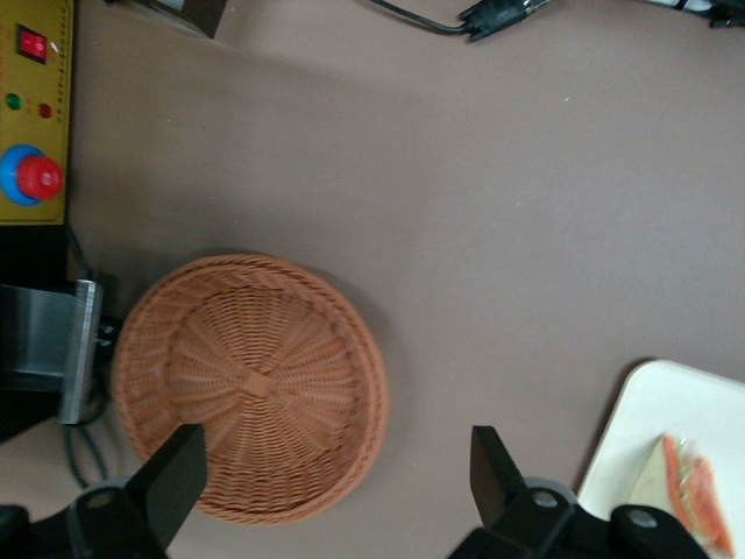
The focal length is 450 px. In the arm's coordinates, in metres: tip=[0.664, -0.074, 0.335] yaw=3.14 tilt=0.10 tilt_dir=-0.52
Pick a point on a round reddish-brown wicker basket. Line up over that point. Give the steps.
Round reddish-brown wicker basket: at (250, 386)
Going straight down, the gripper lands at: (390, 298)
Offset right in the picture ≈ -0.155 m
Offset up in the picture ≈ -0.094 m
Picture right, in the arm's axes = (cos(yaw), sin(yaw)) = (cos(3.14), sin(3.14)) = (-1.000, 0.002)
Picture up, in the arm's axes = (-sin(yaw), cos(yaw)) = (-0.002, -1.000)
Move = offset right · picture right + offset up · picture up = -0.155 · (-1.000, 0.002) + (-0.094) · (-0.002, -1.000) = (0.155, 0.094) m
Target = tip + move = (0.664, -0.074) + (0.155, 0.094) = (0.819, 0.020) m
Length of the move = √(0.155² + 0.094²) = 0.181 m
Lined up to begin with (within 0.02 m)? 0.181 ≥ 0.02, so no
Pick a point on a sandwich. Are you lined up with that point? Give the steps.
Sandwich: at (687, 490)
Going straight down, the gripper lands at: (390, 298)
Offset right in the picture ≈ 0.289 m
Offset up in the picture ≈ -0.181 m
Picture right, in the arm's axes = (cos(yaw), sin(yaw)) = (cos(3.14), sin(3.14)) = (-1.000, 0.002)
Picture up, in the arm's axes = (-sin(yaw), cos(yaw)) = (-0.002, -1.000)
Move = offset right · picture right + offset up · picture up = 0.289 · (-1.000, 0.002) + (-0.181) · (-0.002, -1.000) = (-0.289, 0.182) m
Target = tip + move = (0.664, -0.074) + (-0.289, 0.182) = (0.375, 0.108) m
Length of the move = √((-0.289)² + 0.182²) = 0.342 m
Lined up (within 0.02 m)? 0.342 ≥ 0.02, so no
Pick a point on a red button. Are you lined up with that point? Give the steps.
Red button: at (35, 175)
Going straight down, the gripper lands at: (390, 298)
Offset right in the picture ≈ -0.326 m
Offset up in the picture ≈ 0.129 m
Picture right, in the arm's axes = (cos(yaw), sin(yaw)) = (cos(3.14), sin(3.14)) = (-1.000, 0.002)
Picture up, in the arm's axes = (-sin(yaw), cos(yaw)) = (-0.002, -1.000)
Move = offset right · picture right + offset up · picture up = -0.326 · (-1.000, 0.002) + 0.129 · (-0.002, -1.000) = (0.326, -0.130) m
Target = tip + move = (0.664, -0.074) + (0.326, -0.130) = (0.990, -0.204) m
Length of the move = √(0.326² + (-0.130)²) = 0.351 m
Lined up (within 0.02 m)? 0.351 ≥ 0.02, so no
